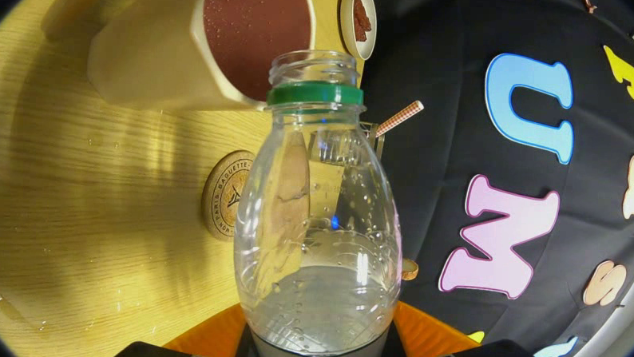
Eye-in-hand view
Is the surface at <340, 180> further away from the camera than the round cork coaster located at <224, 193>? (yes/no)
No.
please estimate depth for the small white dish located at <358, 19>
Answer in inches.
18.0in.
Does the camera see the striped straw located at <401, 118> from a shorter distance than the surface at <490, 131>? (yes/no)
Yes.
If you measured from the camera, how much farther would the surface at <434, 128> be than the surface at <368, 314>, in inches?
20.4in.
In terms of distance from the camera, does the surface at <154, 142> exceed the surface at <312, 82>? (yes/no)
Yes.
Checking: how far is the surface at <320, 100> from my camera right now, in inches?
3.1in.
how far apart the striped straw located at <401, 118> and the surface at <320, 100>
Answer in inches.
10.6in.
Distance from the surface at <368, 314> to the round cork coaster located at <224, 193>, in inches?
7.3in.
